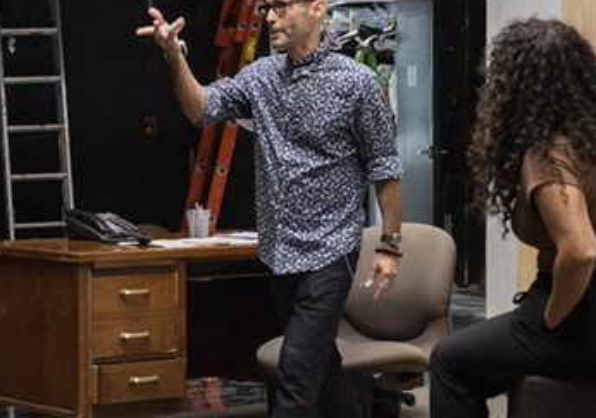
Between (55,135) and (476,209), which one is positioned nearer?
(476,209)

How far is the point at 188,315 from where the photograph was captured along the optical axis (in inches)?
246

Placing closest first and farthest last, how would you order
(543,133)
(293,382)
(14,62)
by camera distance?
1. (543,133)
2. (293,382)
3. (14,62)

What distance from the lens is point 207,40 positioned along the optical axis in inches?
422

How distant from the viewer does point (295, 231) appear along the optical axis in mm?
5041

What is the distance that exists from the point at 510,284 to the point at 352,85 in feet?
5.07

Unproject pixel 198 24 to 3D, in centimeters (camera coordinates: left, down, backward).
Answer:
(62, -116, -1071)

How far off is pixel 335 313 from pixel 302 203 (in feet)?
1.11

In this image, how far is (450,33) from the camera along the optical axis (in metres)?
11.3

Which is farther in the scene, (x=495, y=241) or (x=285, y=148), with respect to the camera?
(x=495, y=241)

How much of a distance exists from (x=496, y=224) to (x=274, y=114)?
1.76 meters

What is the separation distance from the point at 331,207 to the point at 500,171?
1.26 m

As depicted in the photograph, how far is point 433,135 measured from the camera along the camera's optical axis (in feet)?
37.5

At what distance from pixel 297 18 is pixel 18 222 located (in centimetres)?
556

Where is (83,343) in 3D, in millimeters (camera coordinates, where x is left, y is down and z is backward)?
(678, 426, -5363)

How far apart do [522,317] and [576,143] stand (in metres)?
0.41

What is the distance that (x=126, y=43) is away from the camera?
10.7m

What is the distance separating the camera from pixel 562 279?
12.2 ft

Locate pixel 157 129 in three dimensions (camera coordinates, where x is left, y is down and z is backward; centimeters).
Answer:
(89, -50, -1075)

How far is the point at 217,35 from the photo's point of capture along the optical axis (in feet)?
33.5

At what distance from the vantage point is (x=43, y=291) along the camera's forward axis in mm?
5510

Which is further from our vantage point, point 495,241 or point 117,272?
point 495,241

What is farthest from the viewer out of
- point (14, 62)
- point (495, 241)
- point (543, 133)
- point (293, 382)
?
point (14, 62)
